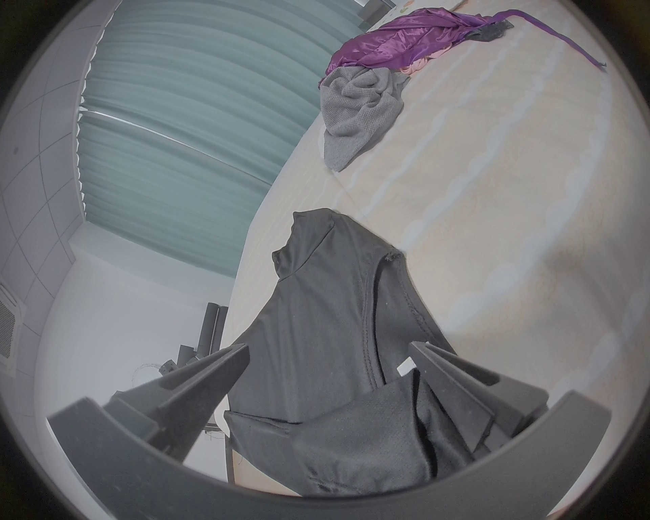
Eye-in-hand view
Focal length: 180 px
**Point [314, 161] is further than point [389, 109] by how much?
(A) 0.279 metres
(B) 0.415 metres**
(A) 0.279 metres

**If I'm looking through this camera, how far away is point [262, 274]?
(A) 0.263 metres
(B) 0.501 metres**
(B) 0.501 metres

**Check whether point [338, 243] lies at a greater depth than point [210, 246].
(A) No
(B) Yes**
(A) No

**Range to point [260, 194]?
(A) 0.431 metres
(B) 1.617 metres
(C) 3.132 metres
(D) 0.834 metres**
(B) 1.617 metres

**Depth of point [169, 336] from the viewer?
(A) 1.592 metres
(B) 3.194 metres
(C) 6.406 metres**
(A) 1.592 metres

